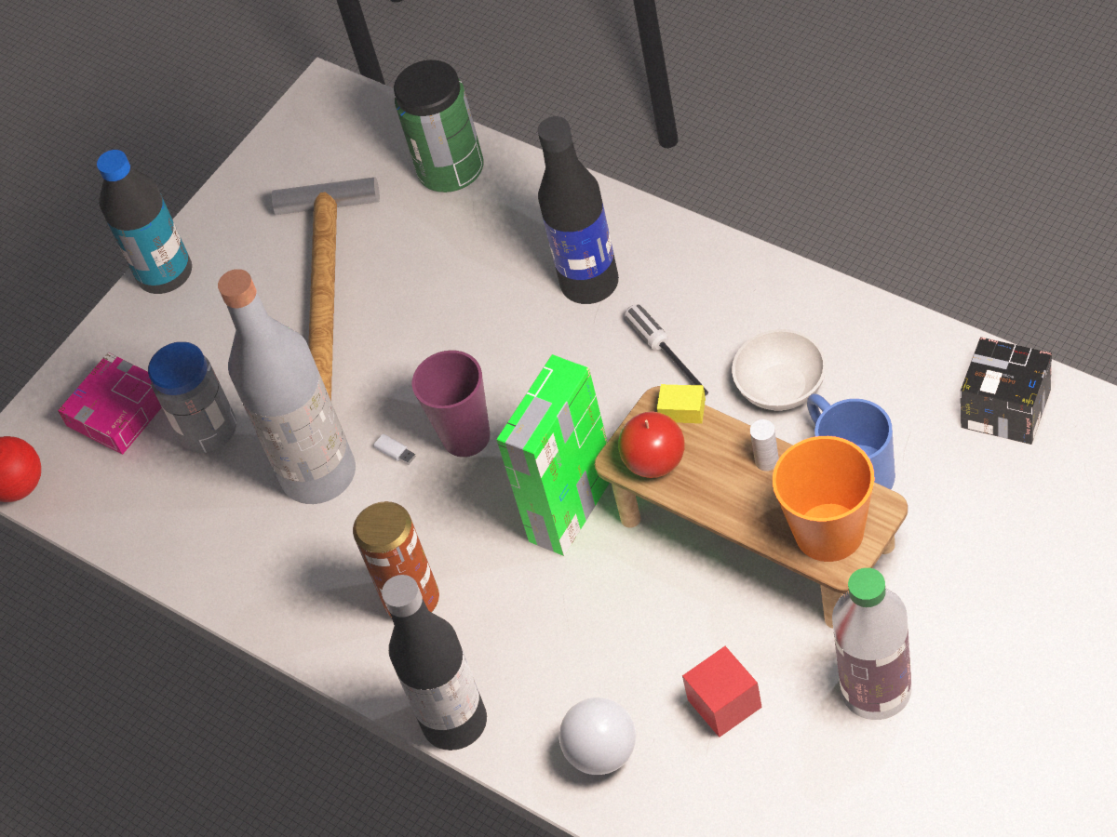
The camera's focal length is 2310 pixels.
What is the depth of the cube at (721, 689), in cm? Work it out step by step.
Physical size: about 6.2 cm
Opposite edges: (702, 662), (743, 720)
Size in pixels = sqrt((743 - 702)^2 + (720 - 662)^2) = 71 px
Distance = focal length * physical size / size in pixels = 2310 * 6.2 / 71 = 201.7 cm
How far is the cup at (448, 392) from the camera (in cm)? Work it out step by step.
Physical size: about 10.5 cm
Opposite edges: (443, 351), (458, 456)
Size in pixels = sqrt((458 - 443)^2 + (456 - 351)^2) = 106 px
Distance = focal length * physical size / size in pixels = 2310 * 10.5 / 106 = 228.8 cm
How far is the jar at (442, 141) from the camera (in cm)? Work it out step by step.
Physical size: about 14.4 cm
Opposite edges: (419, 61), (457, 190)
Size in pixels = sqrt((457 - 419)^2 + (190 - 61)^2) = 134 px
Distance = focal length * physical size / size in pixels = 2310 * 14.4 / 134 = 248.2 cm
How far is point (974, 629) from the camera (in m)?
2.038
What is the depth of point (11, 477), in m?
2.239
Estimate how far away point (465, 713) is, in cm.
201.0
